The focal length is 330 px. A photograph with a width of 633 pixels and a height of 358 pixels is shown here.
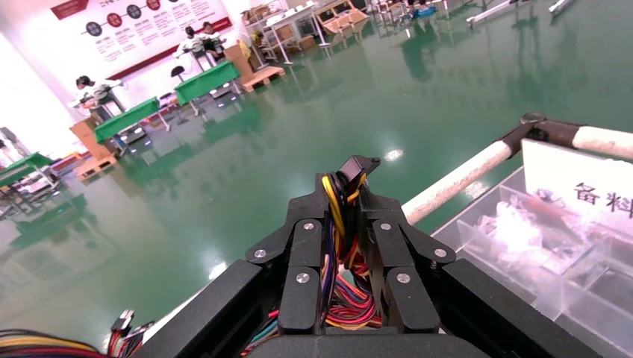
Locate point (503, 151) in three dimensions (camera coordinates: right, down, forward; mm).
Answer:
(246, -40, 432)

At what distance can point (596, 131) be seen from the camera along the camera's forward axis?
38.8cm

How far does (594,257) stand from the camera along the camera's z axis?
309 mm

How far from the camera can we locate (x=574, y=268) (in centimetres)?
29.7

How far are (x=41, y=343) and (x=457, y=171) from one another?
1.446 feet

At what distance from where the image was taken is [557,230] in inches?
13.27

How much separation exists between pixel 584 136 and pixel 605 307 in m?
0.22

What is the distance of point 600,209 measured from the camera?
0.33 m

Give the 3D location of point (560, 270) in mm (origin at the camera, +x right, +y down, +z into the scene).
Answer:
(220, 81, 293)

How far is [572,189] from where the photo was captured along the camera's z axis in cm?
34.7

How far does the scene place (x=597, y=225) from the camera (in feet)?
1.04

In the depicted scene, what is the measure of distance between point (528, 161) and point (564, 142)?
0.273 feet

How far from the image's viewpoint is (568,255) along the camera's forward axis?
311 millimetres
